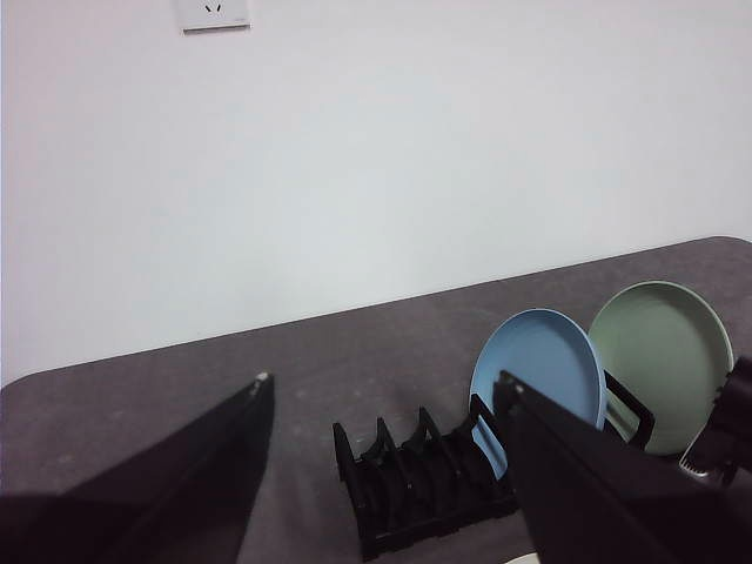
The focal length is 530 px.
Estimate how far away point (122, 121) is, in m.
0.74
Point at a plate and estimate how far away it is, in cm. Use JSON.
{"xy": [662, 341], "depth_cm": 63.2}
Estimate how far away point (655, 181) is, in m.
1.02
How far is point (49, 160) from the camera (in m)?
0.74
